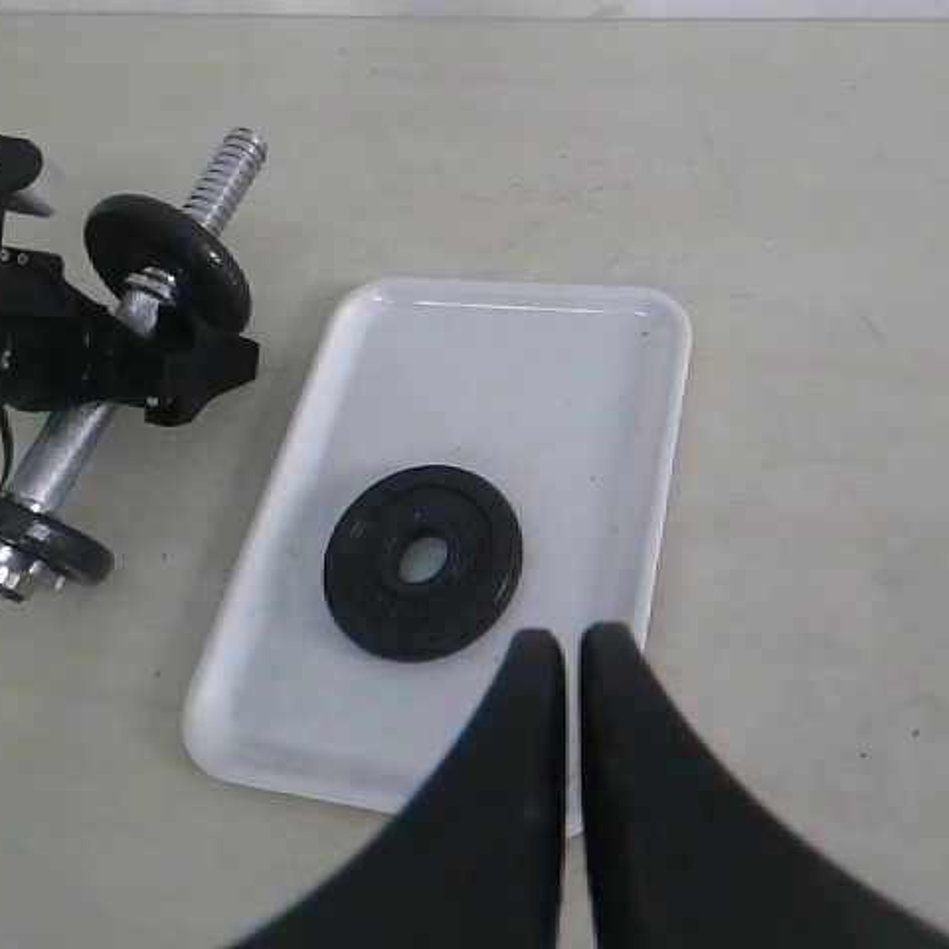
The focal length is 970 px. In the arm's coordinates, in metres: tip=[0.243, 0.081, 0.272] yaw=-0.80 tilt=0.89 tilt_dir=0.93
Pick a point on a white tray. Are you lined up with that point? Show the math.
White tray: at (542, 390)
Going straight down, the gripper lands at: (699, 897)
Offset right in the picture ≈ -0.063 m
Offset up in the picture ≈ 0.230 m
Picture right, in the arm's axes = (cos(yaw), sin(yaw)) = (cos(-0.80), sin(-0.80)) = (0.697, -0.717)
Picture up, in the arm's axes = (-sin(yaw), cos(yaw)) = (0.717, 0.697)
Move = offset right × picture right + offset up × picture up = -0.063 × (0.697, -0.717) + 0.230 × (0.717, 0.697) = (0.121, 0.205) m
Target = tip + move = (0.243, 0.081) + (0.121, 0.205) = (0.364, 0.286) m
Distance to move = √(0.121² + 0.205²) = 0.238 m
Lined up (within 0.02 m)? 0.238 ≥ 0.02, so no
